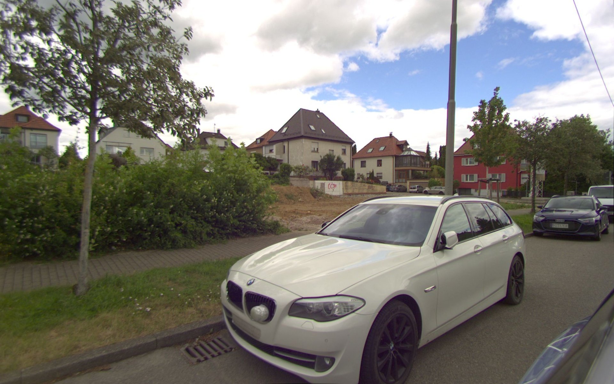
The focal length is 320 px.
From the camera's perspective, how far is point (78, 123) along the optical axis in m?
4.28

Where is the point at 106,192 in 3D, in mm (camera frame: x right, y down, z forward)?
(-4096, 77, 6607)

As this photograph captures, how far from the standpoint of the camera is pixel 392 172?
6893 centimetres

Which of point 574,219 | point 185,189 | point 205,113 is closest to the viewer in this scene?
point 205,113

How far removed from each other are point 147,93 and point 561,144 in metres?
18.4

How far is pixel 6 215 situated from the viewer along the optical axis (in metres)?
5.53

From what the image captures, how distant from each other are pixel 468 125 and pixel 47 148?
54751 mm

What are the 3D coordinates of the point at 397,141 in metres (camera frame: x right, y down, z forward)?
(21.33, -10.22, 71.89)

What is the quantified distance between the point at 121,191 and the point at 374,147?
71.2 m

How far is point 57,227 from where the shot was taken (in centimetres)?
603

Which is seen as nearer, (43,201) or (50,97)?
(50,97)

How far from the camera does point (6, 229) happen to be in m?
5.53

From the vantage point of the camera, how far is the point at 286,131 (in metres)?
50.8

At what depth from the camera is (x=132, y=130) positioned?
5299 centimetres

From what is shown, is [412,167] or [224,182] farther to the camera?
[412,167]

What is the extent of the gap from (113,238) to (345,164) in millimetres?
48504

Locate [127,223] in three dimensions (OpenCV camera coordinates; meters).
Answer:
(-3.72, 0.71, 6.73)

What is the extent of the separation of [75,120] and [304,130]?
44.0m

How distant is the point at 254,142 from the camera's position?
6436 cm

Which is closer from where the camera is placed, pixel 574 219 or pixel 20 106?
pixel 20 106

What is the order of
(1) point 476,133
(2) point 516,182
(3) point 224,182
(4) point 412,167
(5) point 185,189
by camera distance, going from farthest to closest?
(4) point 412,167, (2) point 516,182, (1) point 476,133, (3) point 224,182, (5) point 185,189

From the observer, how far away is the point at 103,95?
415 centimetres

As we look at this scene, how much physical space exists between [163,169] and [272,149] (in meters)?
43.9
